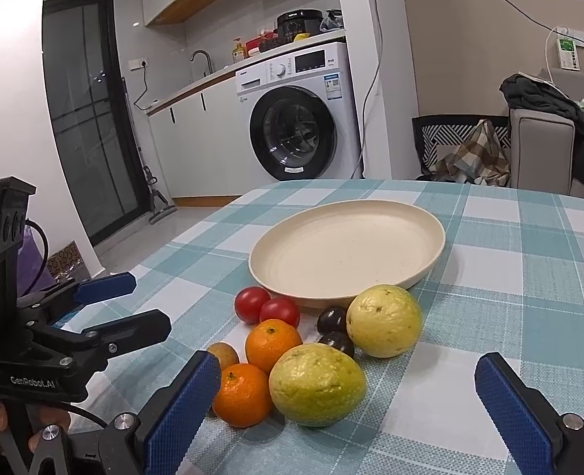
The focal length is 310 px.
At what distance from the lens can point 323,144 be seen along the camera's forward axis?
1.283 metres

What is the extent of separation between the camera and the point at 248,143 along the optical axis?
67.09 inches

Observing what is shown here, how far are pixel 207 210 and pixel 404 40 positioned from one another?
1.667 meters

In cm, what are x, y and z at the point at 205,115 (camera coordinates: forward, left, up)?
(180.2, 56.7, 77.1)

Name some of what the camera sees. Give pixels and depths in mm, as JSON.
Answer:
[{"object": "empty cream plate", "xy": [349, 246], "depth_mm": 329}]

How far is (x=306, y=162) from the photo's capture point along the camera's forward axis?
1.400 metres

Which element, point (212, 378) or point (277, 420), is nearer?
point (212, 378)

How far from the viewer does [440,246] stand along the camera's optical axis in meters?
0.244

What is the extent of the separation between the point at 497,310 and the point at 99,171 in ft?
8.407

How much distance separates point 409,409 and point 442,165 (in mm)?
1610

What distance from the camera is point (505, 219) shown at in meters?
0.312

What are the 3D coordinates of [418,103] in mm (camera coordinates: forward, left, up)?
(1482, -658, 759)

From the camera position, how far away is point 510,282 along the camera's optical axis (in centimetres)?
21.7

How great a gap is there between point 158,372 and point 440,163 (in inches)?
64.74

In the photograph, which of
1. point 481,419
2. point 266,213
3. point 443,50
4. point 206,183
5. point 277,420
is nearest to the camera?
point 481,419

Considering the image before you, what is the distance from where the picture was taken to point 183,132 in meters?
2.007

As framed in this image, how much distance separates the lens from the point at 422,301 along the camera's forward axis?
0.230 meters

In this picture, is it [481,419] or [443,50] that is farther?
[443,50]
